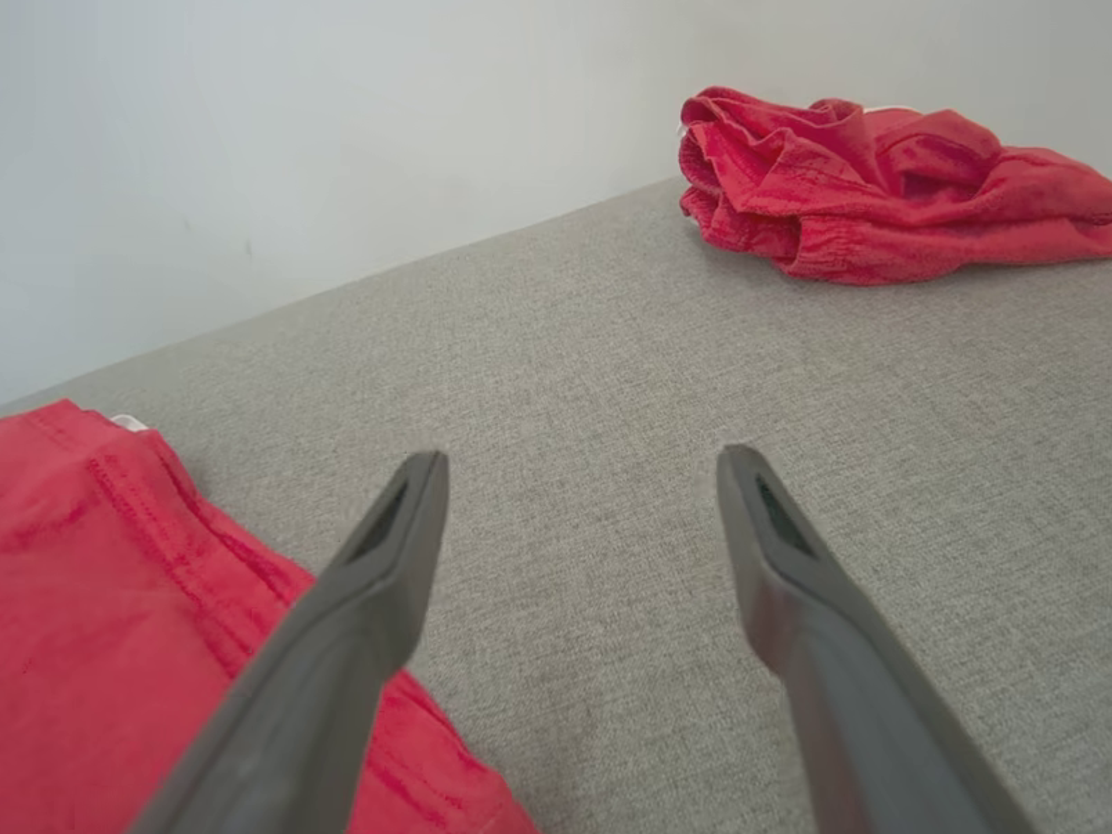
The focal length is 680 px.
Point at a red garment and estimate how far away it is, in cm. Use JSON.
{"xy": [885, 195], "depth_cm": 26.7}
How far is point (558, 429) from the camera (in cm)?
24.6
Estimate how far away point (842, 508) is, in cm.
19.6
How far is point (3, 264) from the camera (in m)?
0.524
